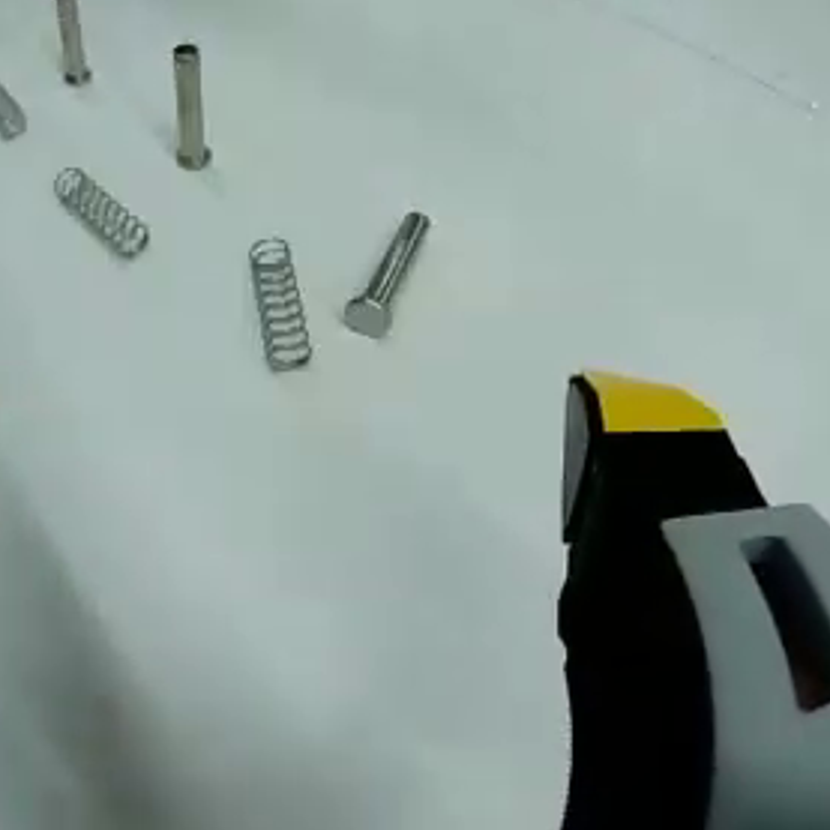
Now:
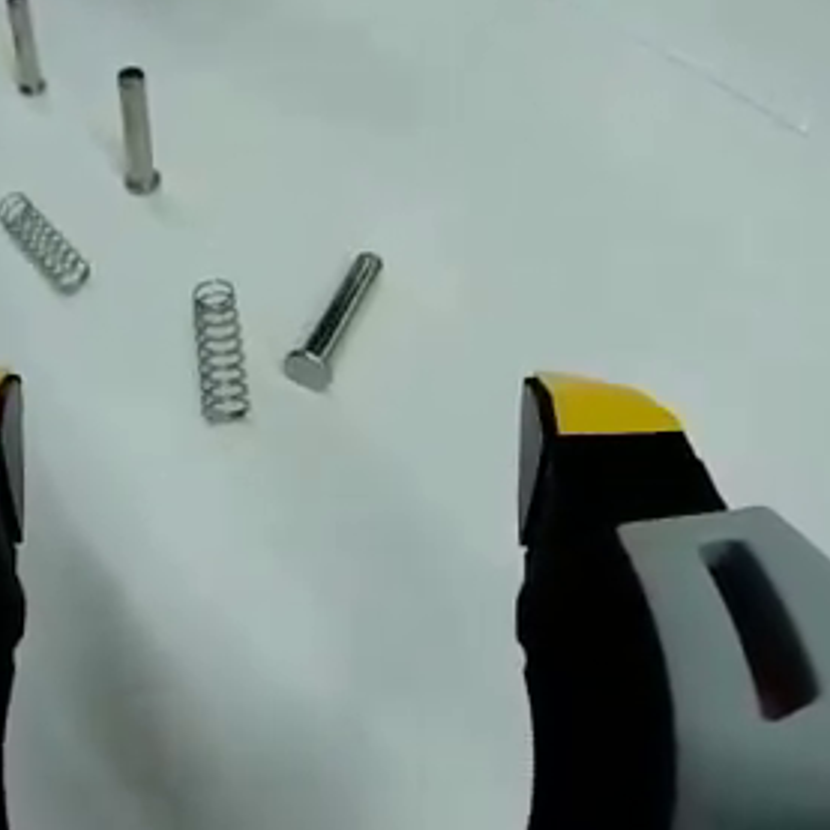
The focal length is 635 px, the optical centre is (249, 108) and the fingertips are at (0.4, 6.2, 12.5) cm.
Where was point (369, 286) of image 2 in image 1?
[419, 241]
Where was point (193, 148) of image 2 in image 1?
[242, 128]
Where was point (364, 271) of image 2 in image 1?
[412, 228]
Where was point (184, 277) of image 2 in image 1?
[240, 239]
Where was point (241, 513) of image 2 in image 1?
[306, 458]
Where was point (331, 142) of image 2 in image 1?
[371, 119]
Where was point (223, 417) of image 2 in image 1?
[285, 366]
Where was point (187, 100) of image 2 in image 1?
[236, 86]
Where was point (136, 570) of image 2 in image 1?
[187, 537]
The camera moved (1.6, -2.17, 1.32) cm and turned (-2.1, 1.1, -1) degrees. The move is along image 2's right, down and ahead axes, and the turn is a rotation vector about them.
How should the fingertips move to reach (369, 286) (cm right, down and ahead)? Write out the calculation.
In image 1: (419, 241)
Lens distortion: small
Corrected for the turn = (419, 241) rotated by (2.1, -1.1, 1) degrees = (403, 219)
Parallax in y = 219 − 286 = -67 px
Pixels from centre = 219 − 108 = 111 px
Depth = (focal length × move down − pixels from centre × move ahead) / parallax = (635 × (-2.17) − 111 × 1.32) / (-67) = (-1377.95 − 146.52) / (-67) = -1524.47 / (-67) = 22.8 cm
Right of the camera ≈ 4.5 cm
Down from the camera ≈ 6.7 cm
From the fingertips = (right, down, depth) − fingertips = (4.5, 6.7, 22.8) − (0.4, 6.2, 12.5) = (4.1, 0.5, 10.3) cm
Between the fingers? no
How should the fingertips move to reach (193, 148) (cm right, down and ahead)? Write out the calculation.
In image 1: (242, 128)
Lens distortion: small
Corrected for the turn = (242, 128) rotated by (2.1, -1.1, 1) degrees = (230, 104)
Parallax in y = 104 − 148 = -44 px
Pixels from centre = 104 − 108 = -4 px
Depth = (focal length × move down − pixels from centre × move ahead) / parallax = (635 × (-2.17) − (-4) × 1.32) / (-44) = (-1377.95 − (-5.28)) / (-44) = -1372.67 / (-44) = 31.2 cm
Right of the camera = (x − centre x) × depth / focal length = (193 − 249) × 31.2 / 635 = -2.8 cm
Down from the camera = (y − centre y) × depth / focal length = (148 − 108) × 31.2 / 635 = 2.0 cm
From the fingertips = (right, down, depth) − fingertips = (-2.8, 2.0, 31.2) − (0.4, 6.2, 12.5) = (-3.2, -4.2, 18.7) cm
Between the fingers? no
